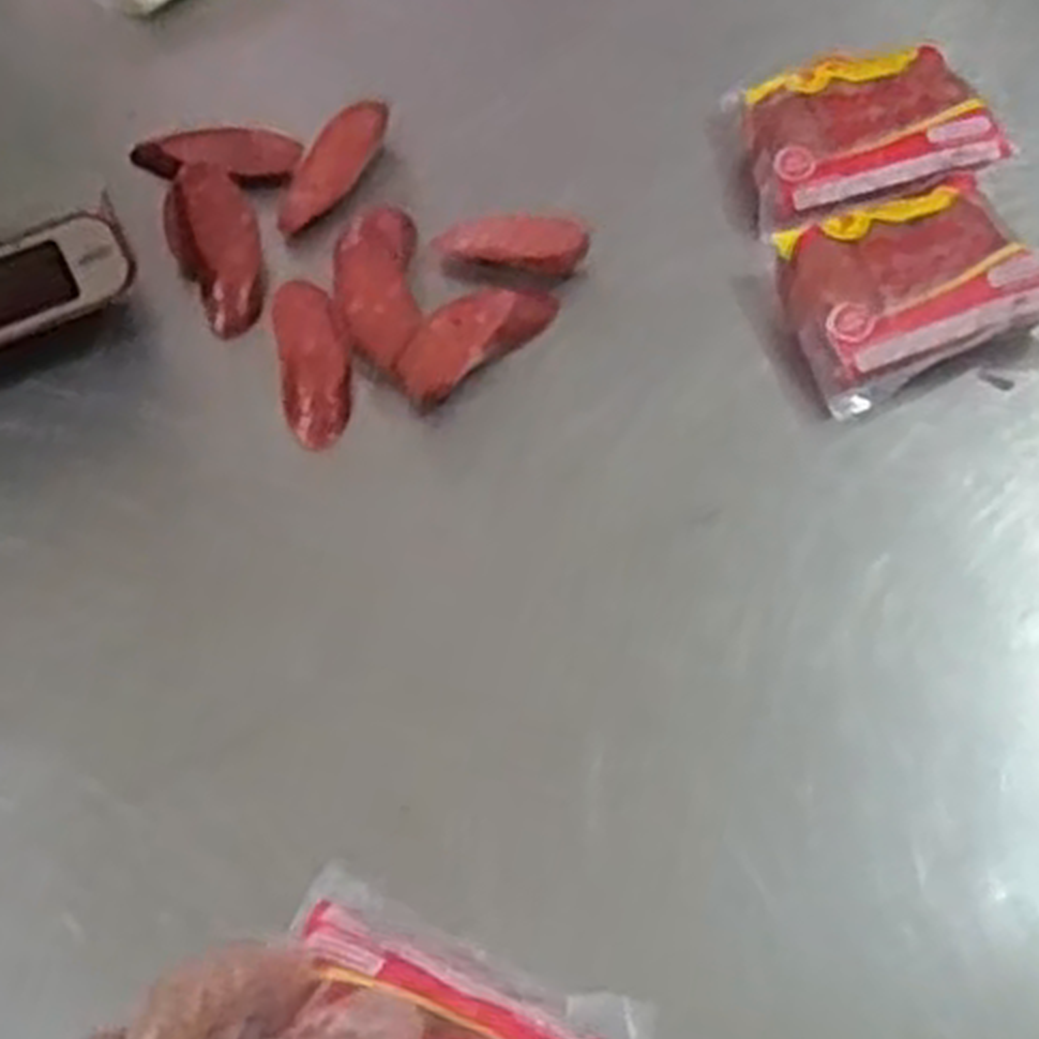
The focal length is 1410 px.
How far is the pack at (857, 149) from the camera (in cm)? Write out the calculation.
Edges: (743, 164), (978, 91)
Actual span ≈ 14.3 cm
Apparent span = √((978 − 743)² + (164 − 91)²) = 246 px
Depth = focal length × actual span / apparent span = 1410 × 14.3 / 246 = 82.0 cm
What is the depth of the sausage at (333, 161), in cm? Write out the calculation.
Edges: (380, 100), (285, 237)
Actual span ≈ 10.0 cm
Apparent span = √((380 − 285)² + (237 − 100)²) = 167 px
Depth = focal length × actual span / apparent span = 1410 × 10.0 / 167 = 84.4 cm
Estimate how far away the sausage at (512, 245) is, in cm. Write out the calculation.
Edges: (444, 233), (589, 250)
Actual span ≈ 8.2 cm
Apparent span = √((589 − 444)² + (250 − 233)²) = 146 px
Depth = focal length × actual span / apparent span = 1410 × 8.2 / 146 = 79.2 cm
